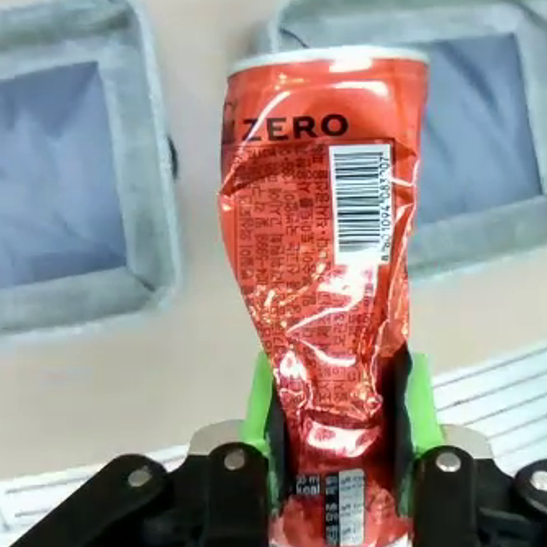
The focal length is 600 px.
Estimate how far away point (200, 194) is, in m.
0.455
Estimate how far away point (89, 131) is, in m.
0.427
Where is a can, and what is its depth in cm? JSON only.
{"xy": [330, 269], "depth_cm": 13.1}
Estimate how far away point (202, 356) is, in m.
0.461
